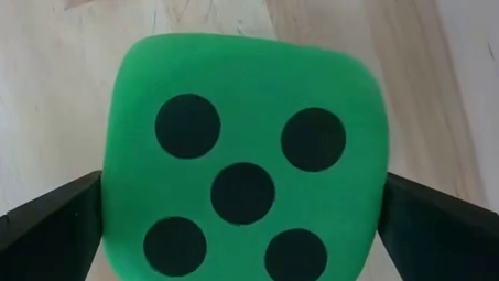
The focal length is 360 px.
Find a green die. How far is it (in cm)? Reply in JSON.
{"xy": [247, 155], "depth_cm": 9.3}
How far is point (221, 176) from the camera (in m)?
0.094
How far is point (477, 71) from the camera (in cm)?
16.7
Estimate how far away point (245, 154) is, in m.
0.093
